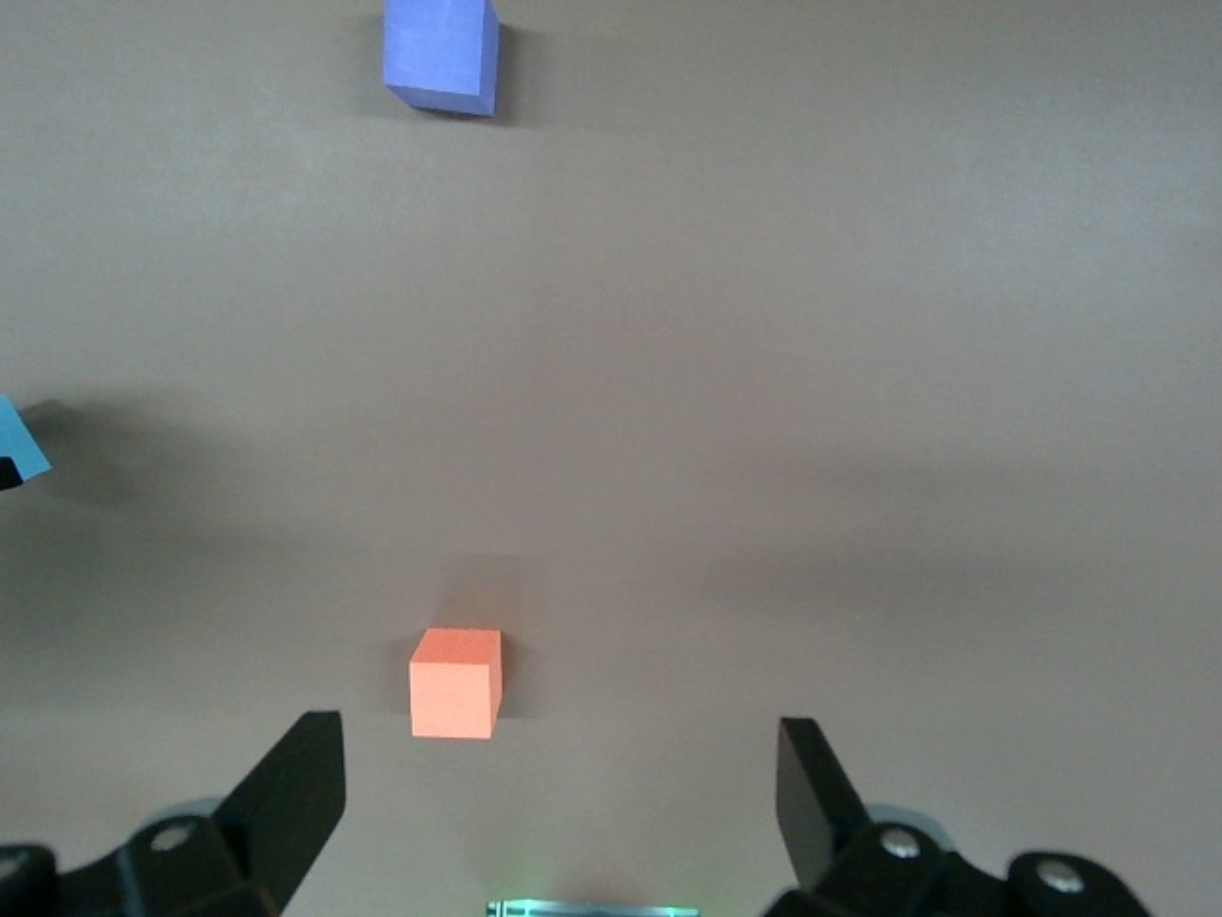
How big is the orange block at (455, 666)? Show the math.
Physical size ≈ 8.2 cm
Edges: (455, 629), (455, 736)
Apparent size = 736 − 629 = 107 px
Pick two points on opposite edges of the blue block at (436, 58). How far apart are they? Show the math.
Physical size ≈ 7.0 cm
Edges: (384, 58), (497, 58)
Apparent size = 497 − 384 = 113 px
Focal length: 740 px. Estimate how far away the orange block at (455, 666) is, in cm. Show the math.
Distance from the camera = focal length × physical size / apparent size = 740 × 8.2 / 107 = 56.7 cm
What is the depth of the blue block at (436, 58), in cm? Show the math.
Distance from the camera = focal length × physical size / apparent size = 740 × 7.0 / 113 = 45.8 cm
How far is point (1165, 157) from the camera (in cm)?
52.7
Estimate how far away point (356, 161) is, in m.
0.520
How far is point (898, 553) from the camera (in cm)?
59.7
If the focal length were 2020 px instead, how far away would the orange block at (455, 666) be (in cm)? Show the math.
Distance from the camera = focal length × physical size / apparent size = 2020 × 8.2 / 107 = 154.8 cm
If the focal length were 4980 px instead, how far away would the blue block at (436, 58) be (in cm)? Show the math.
Distance from the camera = focal length × physical size / apparent size = 4980 × 7.0 / 113 = 308.5 cm
